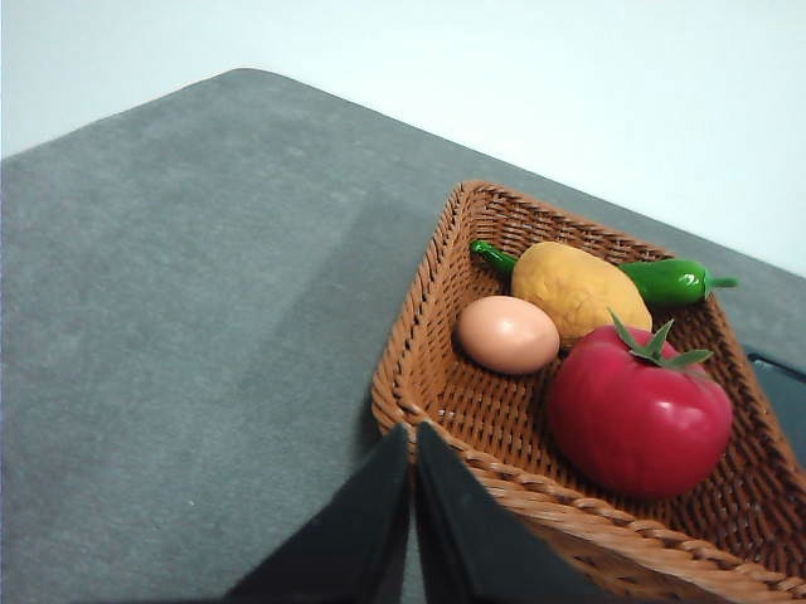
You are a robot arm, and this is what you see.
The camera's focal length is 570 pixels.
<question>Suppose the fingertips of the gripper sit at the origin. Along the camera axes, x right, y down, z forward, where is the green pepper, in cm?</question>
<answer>(17.3, -4.4, 26.9)</answer>
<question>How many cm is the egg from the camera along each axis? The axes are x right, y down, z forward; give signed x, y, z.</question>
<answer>(5.3, 1.7, 31.4)</answer>
